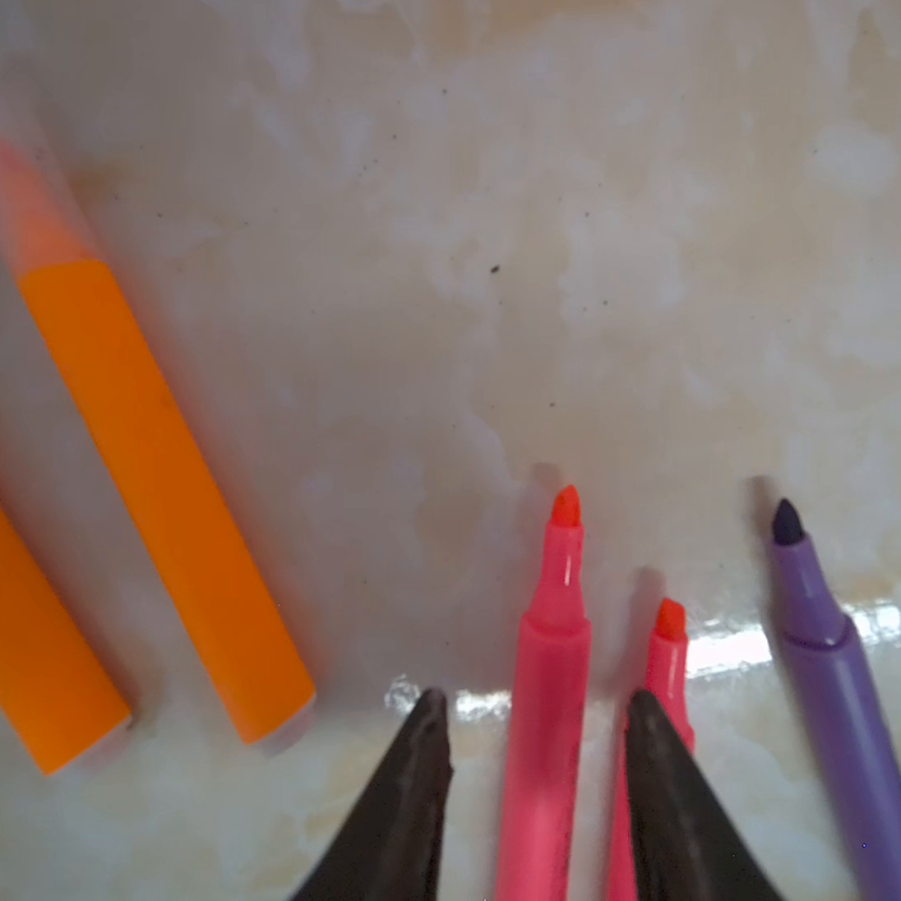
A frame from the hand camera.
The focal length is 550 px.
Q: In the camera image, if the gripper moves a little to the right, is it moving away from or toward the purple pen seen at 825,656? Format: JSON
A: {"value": "toward"}
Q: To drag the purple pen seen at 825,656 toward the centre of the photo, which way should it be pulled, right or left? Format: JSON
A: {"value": "left"}
